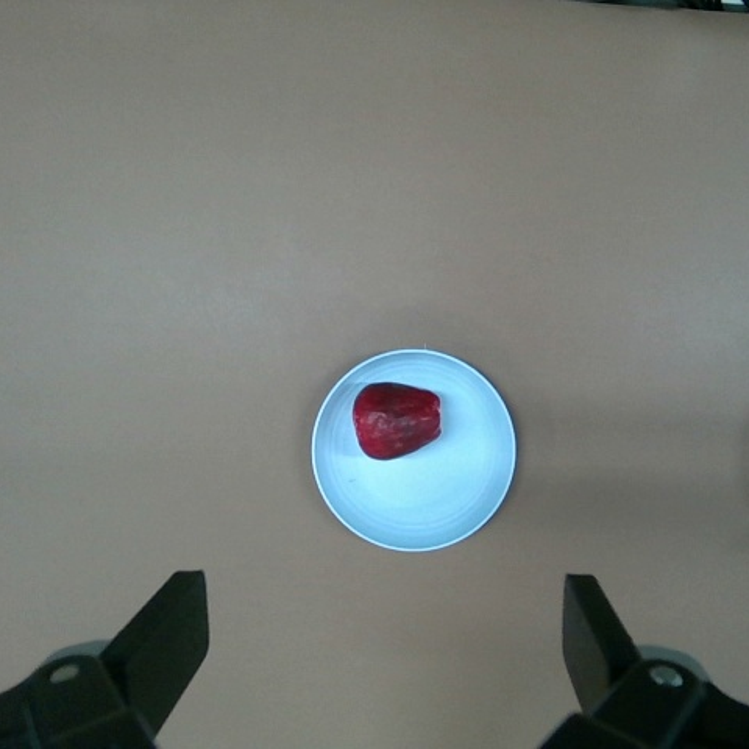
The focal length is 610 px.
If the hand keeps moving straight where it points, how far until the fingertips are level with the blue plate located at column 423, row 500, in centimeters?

43.9 cm.

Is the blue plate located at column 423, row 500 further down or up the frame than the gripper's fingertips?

Up.

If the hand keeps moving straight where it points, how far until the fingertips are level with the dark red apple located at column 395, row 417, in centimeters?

36.8 cm.

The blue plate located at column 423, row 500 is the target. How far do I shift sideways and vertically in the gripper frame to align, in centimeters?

Right 1.0 cm, down 9.6 cm.

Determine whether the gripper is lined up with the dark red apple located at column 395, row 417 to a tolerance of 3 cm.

Yes.

